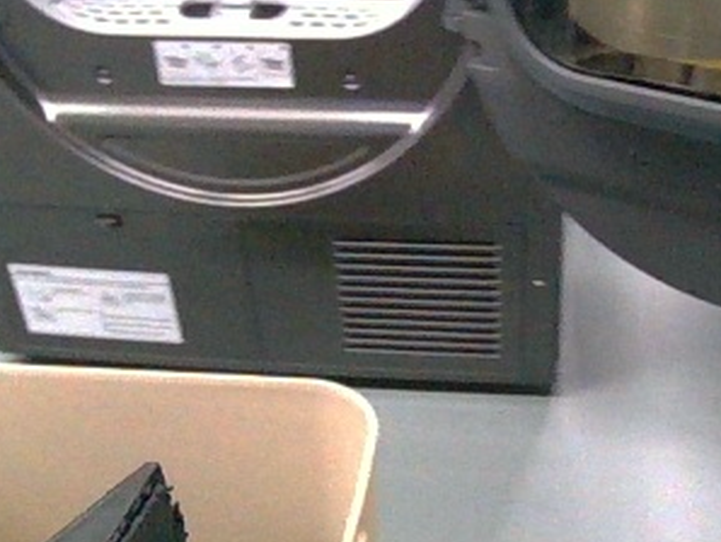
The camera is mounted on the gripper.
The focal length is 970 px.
Can you tell how far pixel column 127, row 502 is from the camera, in cm? Just the number. 9.4
What is the distance between the camera and pixel column 129, row 163, in cm? Just the number. 93.8
Along the viewing direction, how far away is pixel column 356, row 54, in cm? Just the number. 83.0
Report the depth value at pixel column 100, row 332. (Unit: cm) Just the number. 104.2
